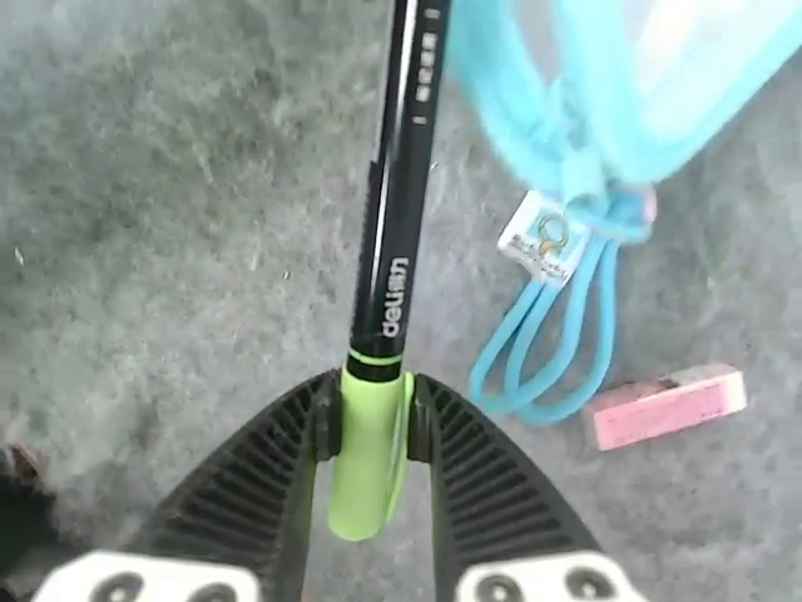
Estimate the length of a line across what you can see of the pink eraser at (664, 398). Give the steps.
Physical size ≈ 2.0 cm
Edge pixels: (659, 378), (673, 430)
Size in pixels = sqrt((673 - 659)^2 + (430 - 378)^2) = 54 px
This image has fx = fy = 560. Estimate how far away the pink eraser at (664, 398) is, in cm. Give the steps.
Depth = focal length * physical size / size in pixels = 560 * 2.0 / 54 = 20.7 cm
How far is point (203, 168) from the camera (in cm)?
19.8
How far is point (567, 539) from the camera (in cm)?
8.3
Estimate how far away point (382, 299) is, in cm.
11.3
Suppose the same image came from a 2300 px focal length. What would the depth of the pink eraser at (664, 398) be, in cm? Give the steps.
Depth = focal length * physical size / size in pixels = 2300 * 2.0 / 54 = 85.2 cm
